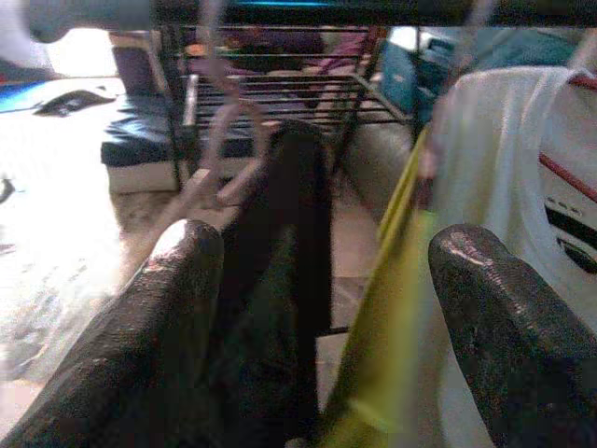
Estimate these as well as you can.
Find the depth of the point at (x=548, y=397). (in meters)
Approx. 0.060m.
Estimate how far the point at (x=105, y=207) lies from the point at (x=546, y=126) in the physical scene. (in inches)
Approx. 52.5in.
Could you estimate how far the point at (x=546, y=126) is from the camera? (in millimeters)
Approx. 258mm.
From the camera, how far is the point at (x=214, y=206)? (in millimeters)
Approx. 258mm.
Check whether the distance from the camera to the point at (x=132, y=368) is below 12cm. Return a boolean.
True
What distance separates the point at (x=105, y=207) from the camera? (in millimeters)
Approx. 1290mm.
